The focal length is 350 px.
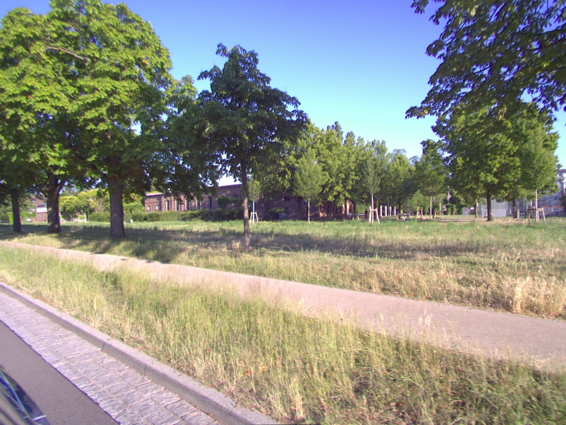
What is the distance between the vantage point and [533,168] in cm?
2111

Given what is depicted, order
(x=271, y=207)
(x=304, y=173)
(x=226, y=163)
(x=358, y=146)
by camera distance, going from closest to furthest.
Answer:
(x=226, y=163) < (x=304, y=173) < (x=358, y=146) < (x=271, y=207)

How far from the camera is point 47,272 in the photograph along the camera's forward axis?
7.98 m

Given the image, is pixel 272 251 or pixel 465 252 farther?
pixel 272 251

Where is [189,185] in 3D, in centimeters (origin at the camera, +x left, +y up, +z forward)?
(455, 128, 1732)

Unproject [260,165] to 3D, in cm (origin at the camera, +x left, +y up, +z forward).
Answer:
(72, 147, 1136)

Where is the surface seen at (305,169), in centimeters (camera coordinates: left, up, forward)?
(-216, 402, 3415)

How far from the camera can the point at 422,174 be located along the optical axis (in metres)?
38.8

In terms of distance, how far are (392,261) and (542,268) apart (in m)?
2.49

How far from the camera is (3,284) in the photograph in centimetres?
766

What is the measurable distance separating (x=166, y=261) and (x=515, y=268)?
7.84 m

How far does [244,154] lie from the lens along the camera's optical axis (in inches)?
414

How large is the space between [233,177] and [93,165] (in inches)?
368

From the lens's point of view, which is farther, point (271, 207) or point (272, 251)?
point (271, 207)

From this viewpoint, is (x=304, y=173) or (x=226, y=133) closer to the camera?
(x=226, y=133)

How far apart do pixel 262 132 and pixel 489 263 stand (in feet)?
20.2

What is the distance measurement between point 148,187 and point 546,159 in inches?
949

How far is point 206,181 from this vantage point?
1867cm

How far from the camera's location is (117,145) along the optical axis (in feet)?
49.6

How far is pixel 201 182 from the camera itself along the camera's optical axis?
1834 centimetres

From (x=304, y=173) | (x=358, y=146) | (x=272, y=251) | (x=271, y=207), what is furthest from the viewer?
(x=271, y=207)

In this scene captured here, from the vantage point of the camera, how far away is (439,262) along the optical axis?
22.0 ft

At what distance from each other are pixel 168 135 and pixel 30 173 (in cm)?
1278
